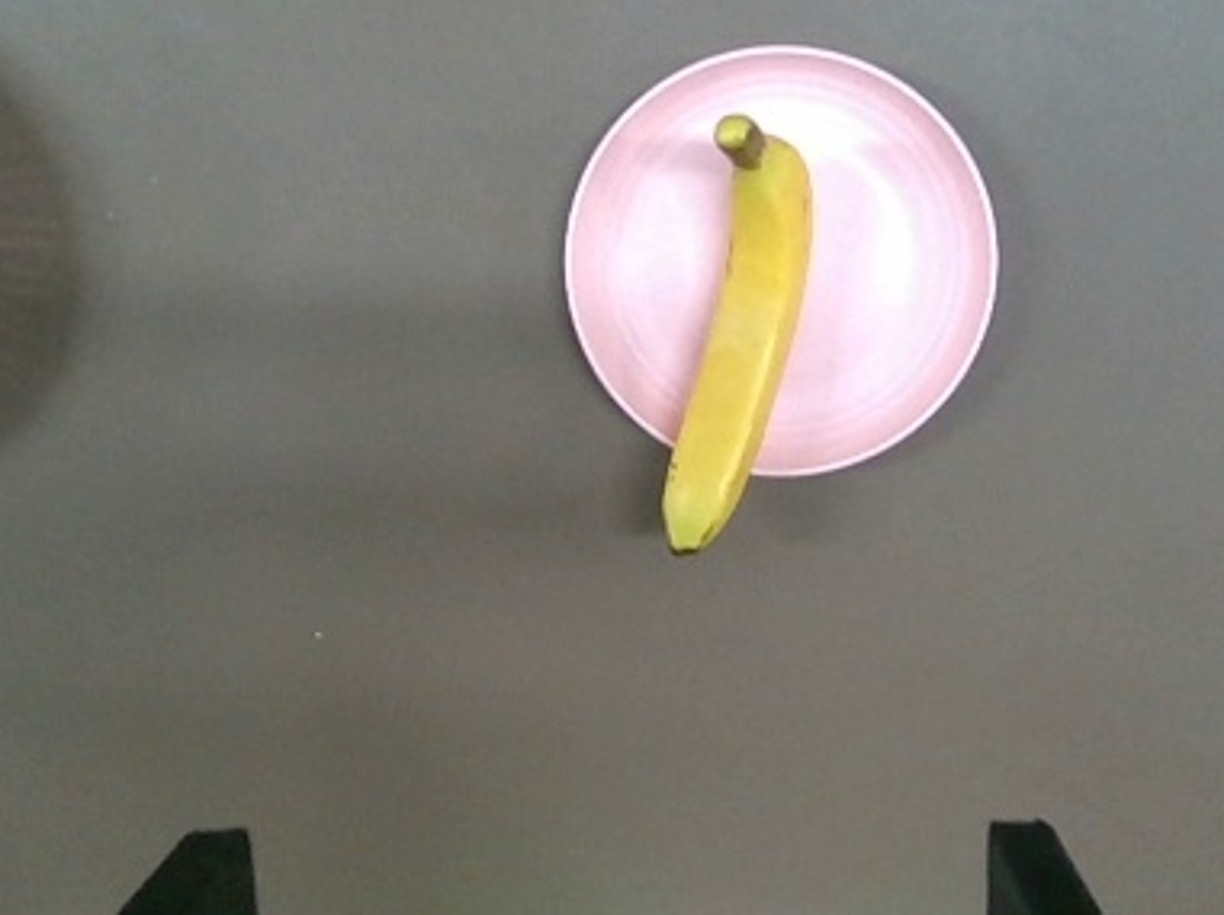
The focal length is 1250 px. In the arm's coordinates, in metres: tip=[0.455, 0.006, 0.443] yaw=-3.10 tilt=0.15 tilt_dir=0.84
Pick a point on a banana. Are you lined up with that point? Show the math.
Banana: pixel (756, 309)
Going straight down, the gripper lands at: (765, 329)
Error right in the image ≈ -0.005 m
Error up in the image ≈ 0.009 m
Image right, in the arm's axes = (cos(yaw), sin(yaw)) = (cos(-3.10), sin(-3.10)) = (-0.999, -0.042)
Image up, in the arm's axes = (-sin(yaw), cos(yaw)) = (0.042, -0.999)
Move = error right × image right + error up × image up = -0.005 × (-0.999, -0.042) + 0.009 × (0.042, -0.999) = (0.005, -0.009) m
Goal = tip + move = (0.455, 0.006) + (0.005, -0.009) = (0.460, -0.003) m
Length of the move = √(0.005² + (-0.009)²) = 0.010 m
Lined up (within 0.02 m)? 0.010 < 0.02, so yes
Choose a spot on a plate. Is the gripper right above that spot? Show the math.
Plate: pixel (901, 287)
Going straight down, the gripper lands at: (765, 329)
Error right in the image ≈ 0.062 m
Error up in the image ≈ 0.015 m
Image right, in the arm's axes = (cos(yaw), sin(yaw)) = (cos(-3.10), sin(-3.10)) = (-0.999, -0.042)
Image up, in the arm's axes = (-sin(yaw), cos(yaw)) = (0.042, -0.999)
Move = error right × image right + error up × image up = 0.062 × (-0.999, -0.042) + 0.015 × (0.042, -0.999) = (-0.061, -0.018) m
Goal = tip + move = (0.455, 0.006) + (-0.061, -0.018) = (0.394, -0.012) m
Length of the move = √((-0.061)² + (-0.018)²) = 0.064 m
Lined up (within 0.02 m)? 0.064 ≥ 0.02, so no
